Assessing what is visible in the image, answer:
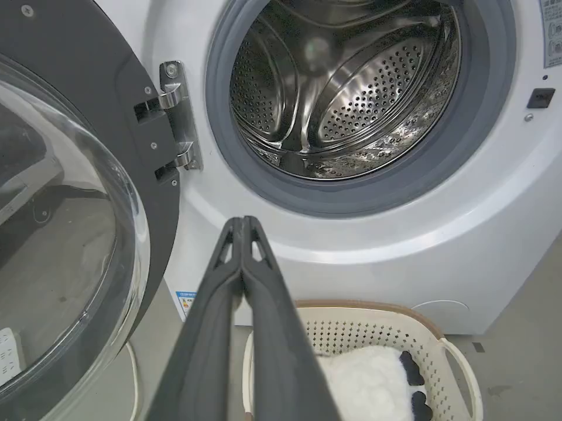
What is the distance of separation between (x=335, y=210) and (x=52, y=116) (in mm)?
365

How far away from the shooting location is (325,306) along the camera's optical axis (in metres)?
0.518

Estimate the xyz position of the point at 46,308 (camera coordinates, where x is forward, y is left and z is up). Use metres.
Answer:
(0.261, 0.239, -0.101)

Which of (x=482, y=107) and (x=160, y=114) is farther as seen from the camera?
(x=482, y=107)

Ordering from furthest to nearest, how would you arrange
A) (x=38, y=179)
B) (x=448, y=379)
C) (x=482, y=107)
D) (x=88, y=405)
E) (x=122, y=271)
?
(x=88, y=405)
(x=448, y=379)
(x=482, y=107)
(x=122, y=271)
(x=38, y=179)

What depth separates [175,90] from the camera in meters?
0.312

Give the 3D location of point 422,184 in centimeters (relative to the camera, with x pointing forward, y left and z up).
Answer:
(40.7, -18.6, 3.5)

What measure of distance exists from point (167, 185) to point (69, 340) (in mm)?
195

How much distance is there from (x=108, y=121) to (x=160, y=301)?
54.2 cm

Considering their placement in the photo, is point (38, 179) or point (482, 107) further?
point (482, 107)

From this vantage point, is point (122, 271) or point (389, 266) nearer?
point (122, 271)

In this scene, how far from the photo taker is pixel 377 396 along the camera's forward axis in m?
0.424

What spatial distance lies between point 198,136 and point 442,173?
0.321 meters

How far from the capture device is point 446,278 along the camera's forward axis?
1.620 feet

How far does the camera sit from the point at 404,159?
45.3cm

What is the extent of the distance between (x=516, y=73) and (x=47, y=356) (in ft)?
1.885

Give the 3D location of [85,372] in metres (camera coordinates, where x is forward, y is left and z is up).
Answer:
(0.226, 0.168, -0.141)

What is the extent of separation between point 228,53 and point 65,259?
0.277 m

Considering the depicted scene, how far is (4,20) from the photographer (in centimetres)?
15.8

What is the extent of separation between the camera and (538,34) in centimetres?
30.0

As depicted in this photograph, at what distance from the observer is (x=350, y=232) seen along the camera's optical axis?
0.463m

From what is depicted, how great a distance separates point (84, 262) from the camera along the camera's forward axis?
0.901ft

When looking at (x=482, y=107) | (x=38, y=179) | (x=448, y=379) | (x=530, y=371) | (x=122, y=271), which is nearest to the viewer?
(x=38, y=179)
